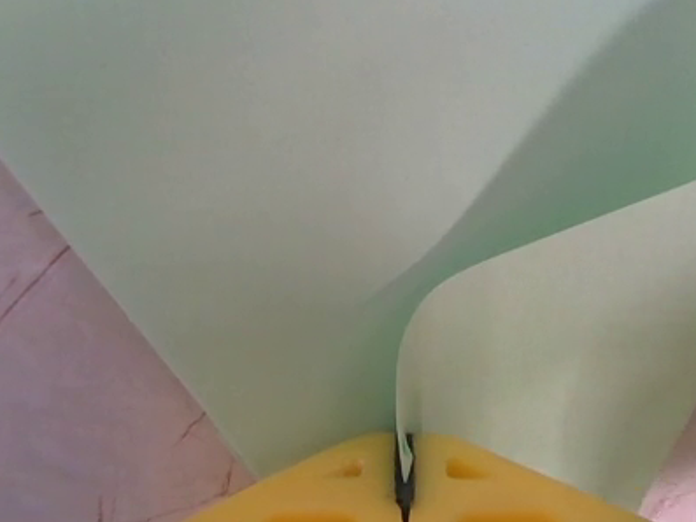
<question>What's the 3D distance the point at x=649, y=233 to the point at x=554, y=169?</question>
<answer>2.0 cm.</answer>
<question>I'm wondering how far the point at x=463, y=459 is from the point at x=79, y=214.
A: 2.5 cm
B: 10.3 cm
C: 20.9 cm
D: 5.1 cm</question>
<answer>D</answer>
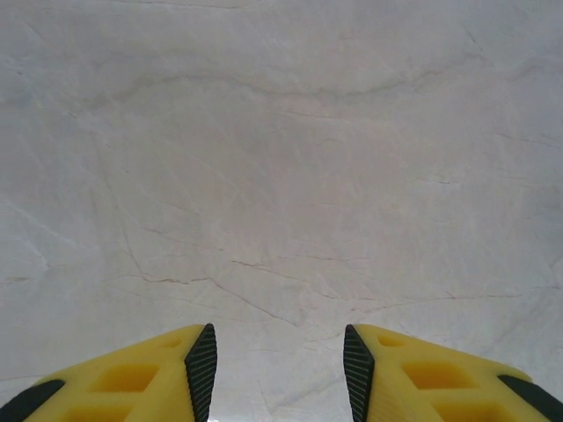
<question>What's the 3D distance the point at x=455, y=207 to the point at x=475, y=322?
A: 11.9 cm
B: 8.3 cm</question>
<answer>B</answer>
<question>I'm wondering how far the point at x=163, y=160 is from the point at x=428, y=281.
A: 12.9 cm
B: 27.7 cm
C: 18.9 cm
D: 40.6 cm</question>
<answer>C</answer>
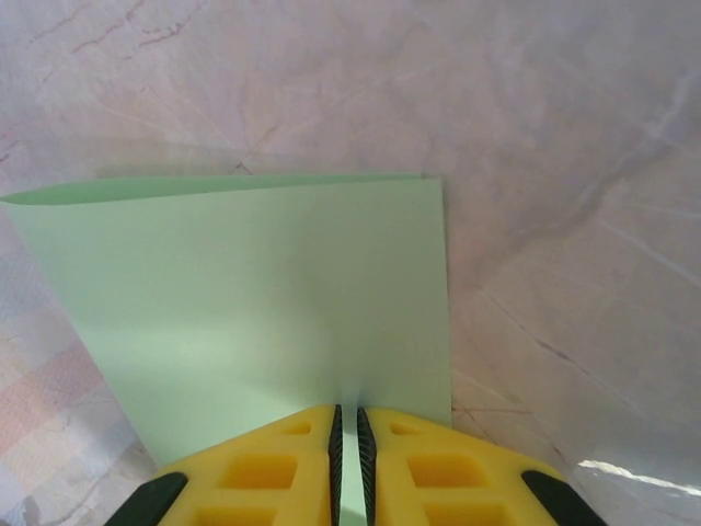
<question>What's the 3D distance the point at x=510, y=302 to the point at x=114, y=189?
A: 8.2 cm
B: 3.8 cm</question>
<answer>A</answer>
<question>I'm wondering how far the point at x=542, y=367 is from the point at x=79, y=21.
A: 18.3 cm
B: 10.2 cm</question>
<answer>B</answer>
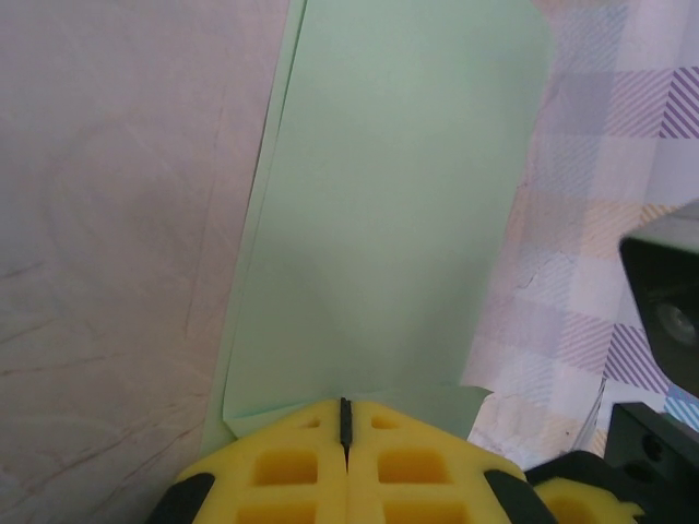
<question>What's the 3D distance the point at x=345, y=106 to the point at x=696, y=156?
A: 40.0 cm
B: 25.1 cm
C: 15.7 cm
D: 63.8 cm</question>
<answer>D</answer>
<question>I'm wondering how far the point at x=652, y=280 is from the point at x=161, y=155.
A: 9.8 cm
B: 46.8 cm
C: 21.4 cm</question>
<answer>A</answer>
